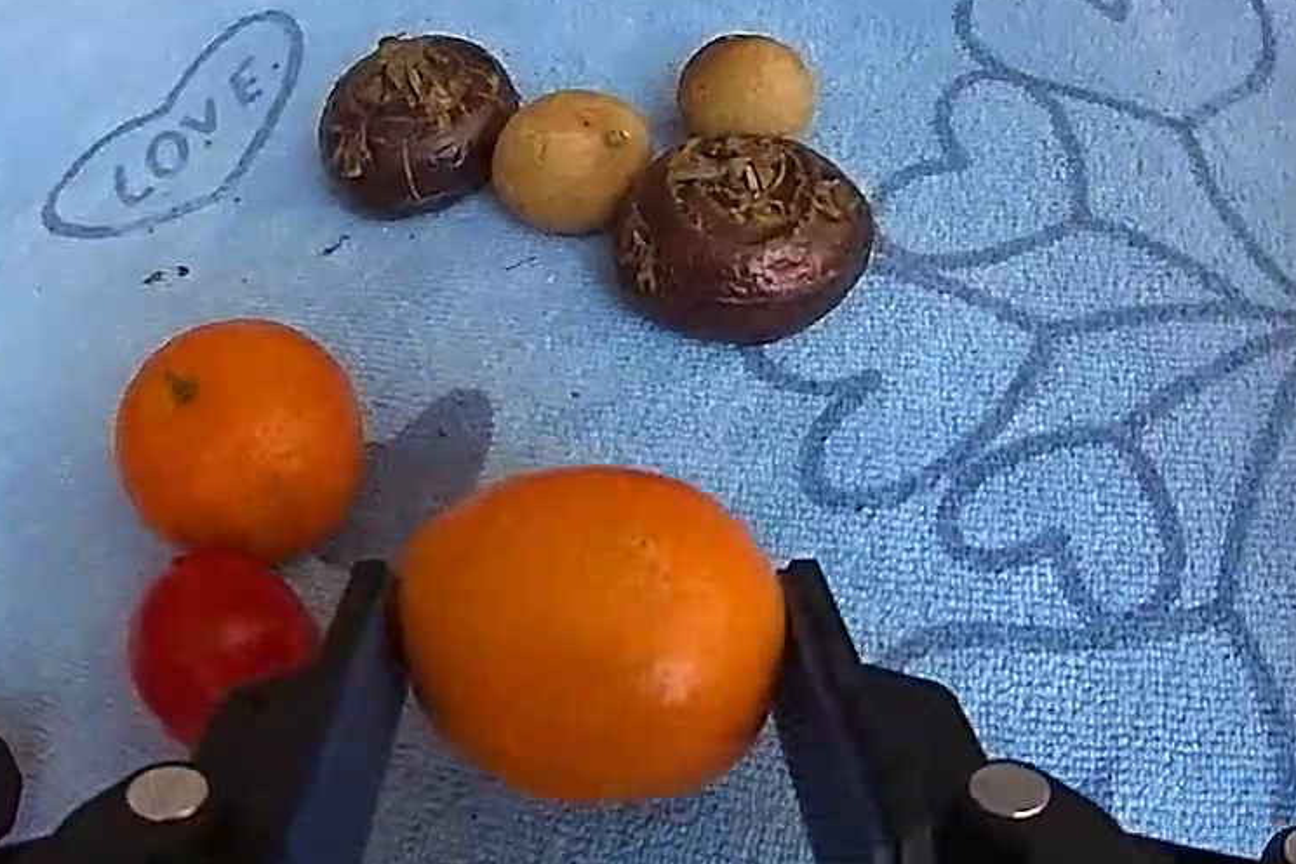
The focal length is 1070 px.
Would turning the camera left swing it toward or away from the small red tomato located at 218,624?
toward
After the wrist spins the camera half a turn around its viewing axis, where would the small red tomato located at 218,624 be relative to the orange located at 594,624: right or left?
right
